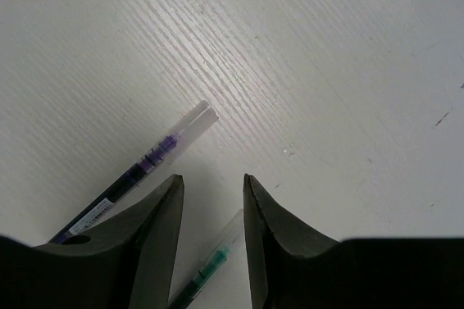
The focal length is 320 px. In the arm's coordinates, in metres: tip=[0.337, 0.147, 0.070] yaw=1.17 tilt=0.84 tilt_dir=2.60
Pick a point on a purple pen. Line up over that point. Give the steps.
Purple pen: pixel (202, 117)
Where the gripper would land: (203, 168)
Error right in the image: about -0.001 m
Error up in the image: about 0.032 m
Image right, in the arm's axes = (cos(yaw), sin(yaw)) = (cos(1.17), sin(1.17)) = (0.390, 0.921)
Image up, in the arm's axes = (-sin(yaw), cos(yaw)) = (-0.921, 0.390)
Move = error right * image right + error up * image up = -0.001 * (0.390, 0.921) + 0.032 * (-0.921, 0.390) = (-0.030, 0.012) m
Goal = tip + move = (0.337, 0.147) + (-0.030, 0.012) = (0.307, 0.159) m
Length of the move = sqrt((-0.030)^2 + 0.012^2) = 0.032 m
Lined up before the move (within 0.02 m)? 0.032 >= 0.02, so no
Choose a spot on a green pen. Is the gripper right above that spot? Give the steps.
Green pen: pixel (230, 236)
Where the gripper would land: (203, 168)
Error right in the image: about 0.019 m
Error up in the image: about -0.046 m
Image right, in the arm's axes = (cos(yaw), sin(yaw)) = (cos(1.17), sin(1.17)) = (0.390, 0.921)
Image up, in the arm's axes = (-sin(yaw), cos(yaw)) = (-0.921, 0.390)
Move = error right * image right + error up * image up = 0.019 * (0.390, 0.921) + (-0.046) * (-0.921, 0.390) = (0.050, 0.000) m
Goal = tip + move = (0.337, 0.147) + (0.050, 0.000) = (0.387, 0.147) m
Length of the move = sqrt(0.050^2 + 0.000^2) = 0.050 m
Lined up (within 0.02 m)? 0.050 >= 0.02, so no
